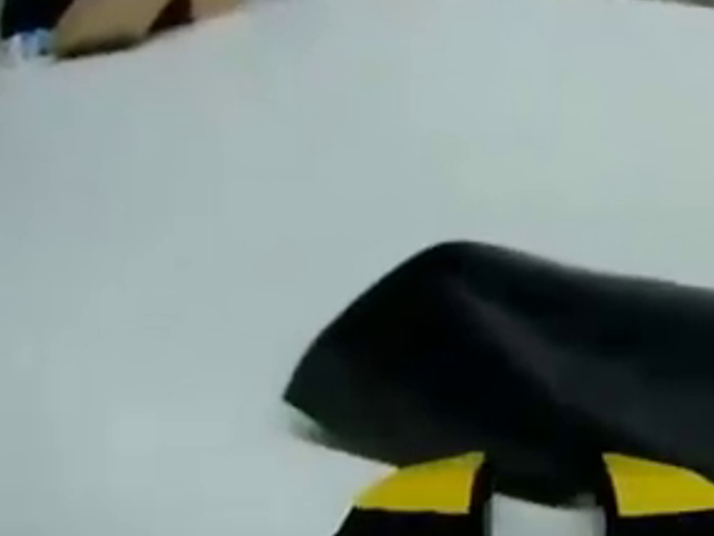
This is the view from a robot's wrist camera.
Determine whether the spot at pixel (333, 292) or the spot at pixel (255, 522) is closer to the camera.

spot at pixel (255, 522)

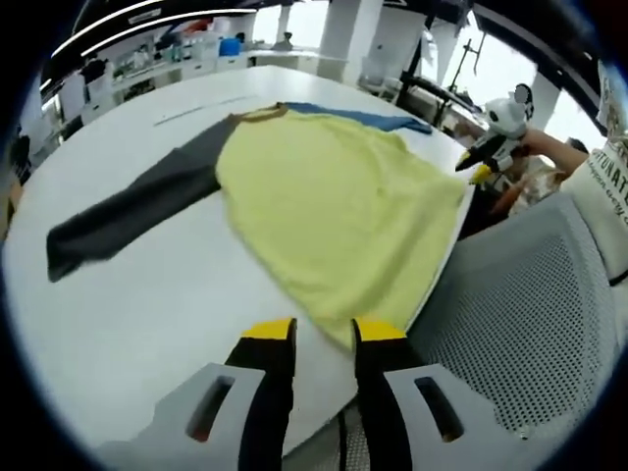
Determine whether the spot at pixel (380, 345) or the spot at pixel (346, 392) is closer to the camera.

spot at pixel (380, 345)

